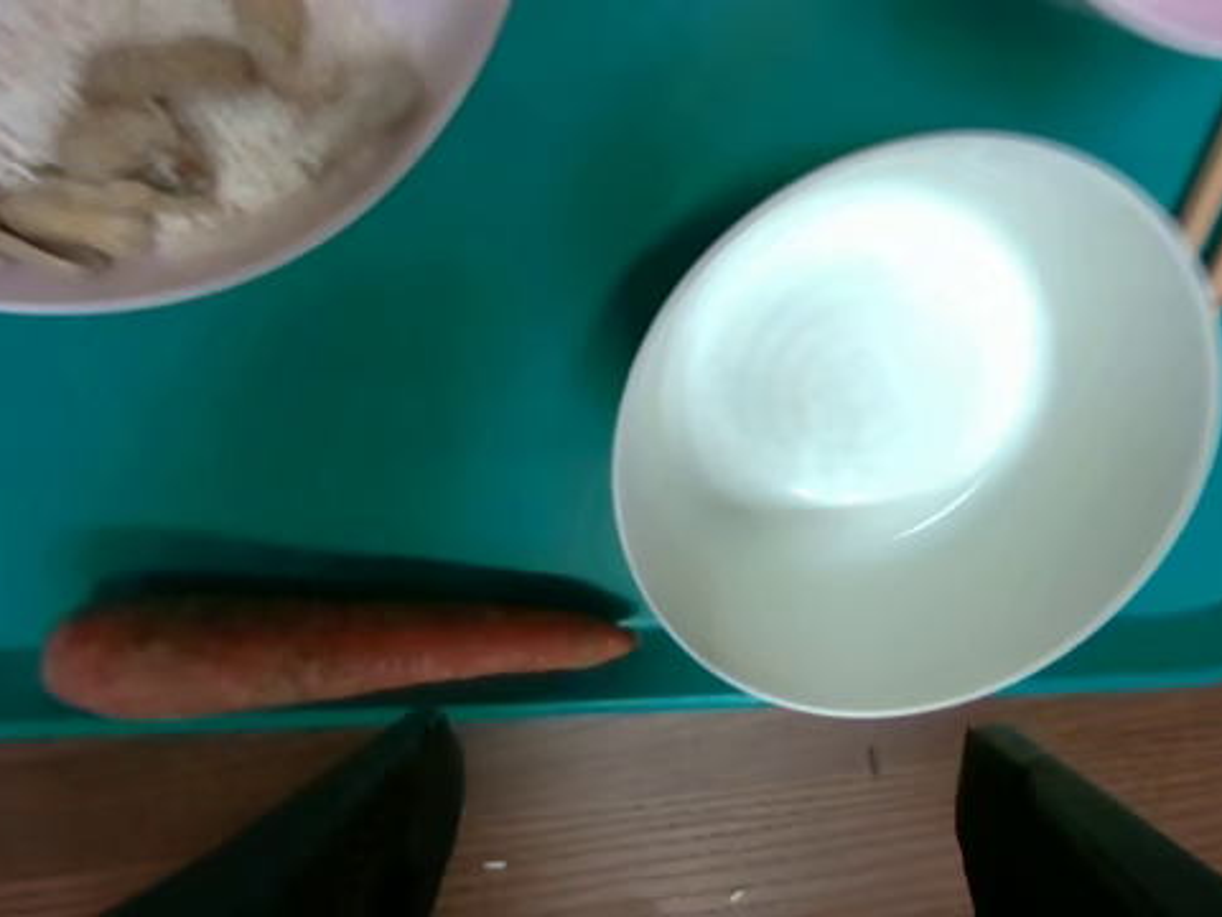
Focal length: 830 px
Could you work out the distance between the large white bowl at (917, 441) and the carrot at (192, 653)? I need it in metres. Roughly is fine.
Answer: 0.17 m
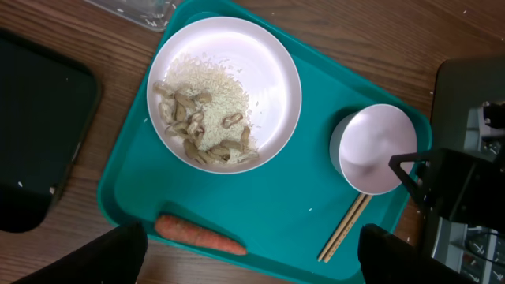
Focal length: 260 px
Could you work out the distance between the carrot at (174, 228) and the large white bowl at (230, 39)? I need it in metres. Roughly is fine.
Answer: 0.24 m
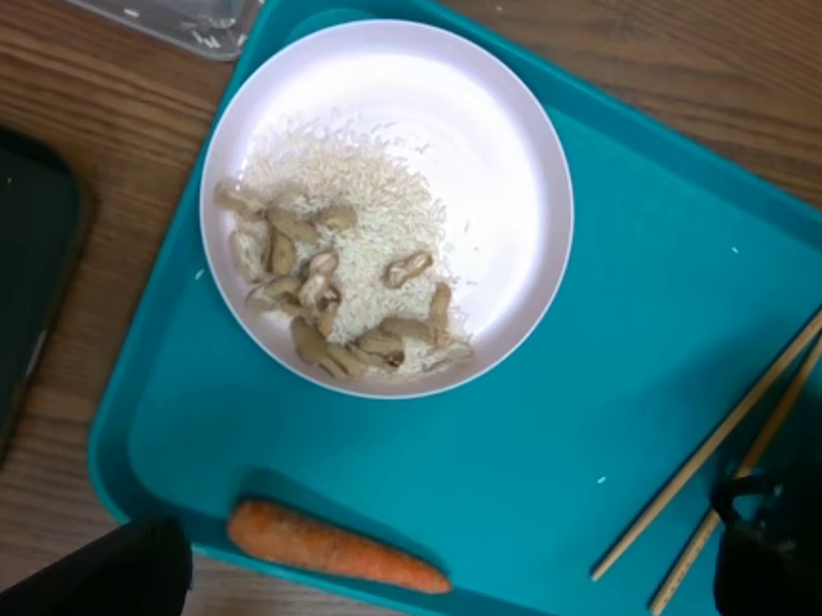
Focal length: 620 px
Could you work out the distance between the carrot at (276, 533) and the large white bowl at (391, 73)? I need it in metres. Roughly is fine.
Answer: 0.24 m
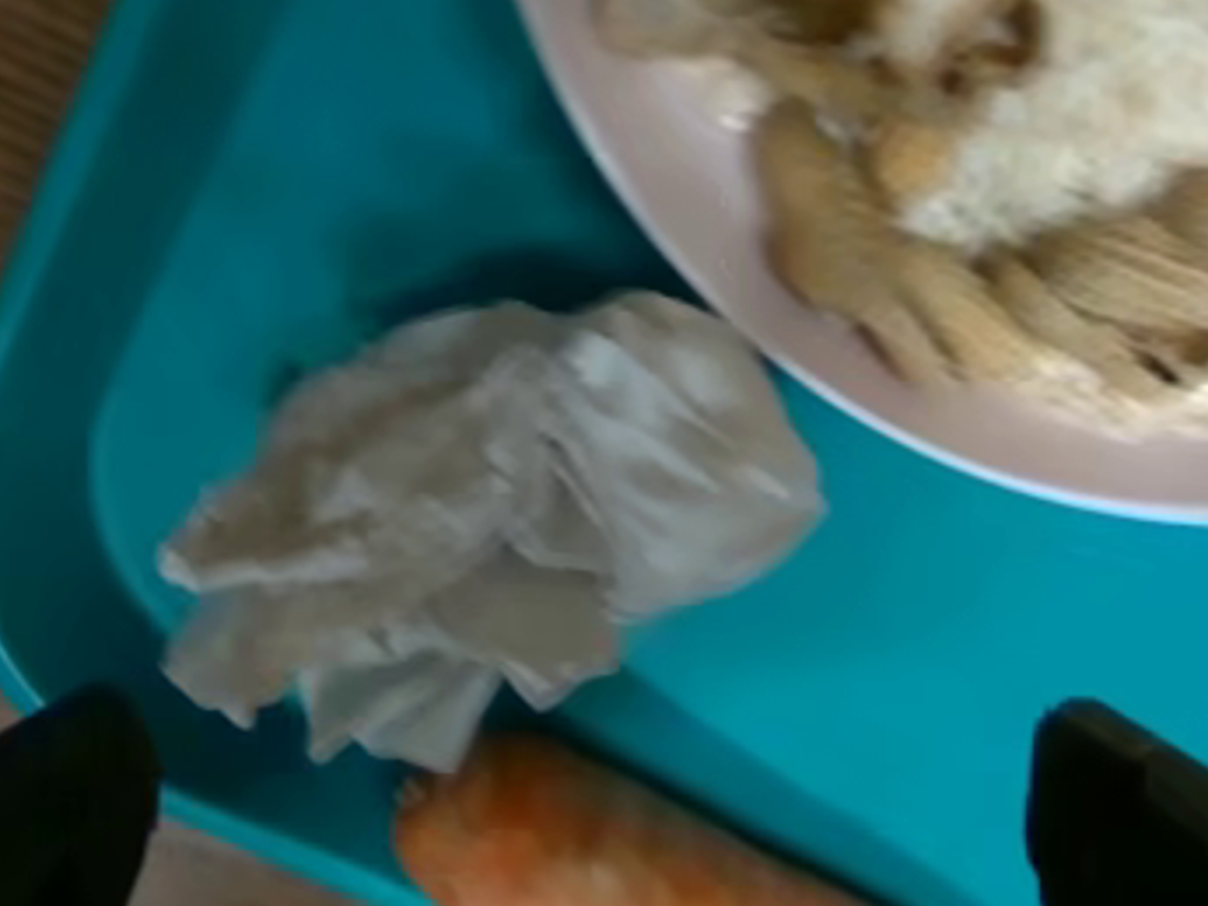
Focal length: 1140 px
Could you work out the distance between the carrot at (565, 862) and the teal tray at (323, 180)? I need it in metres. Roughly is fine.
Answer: 0.10 m
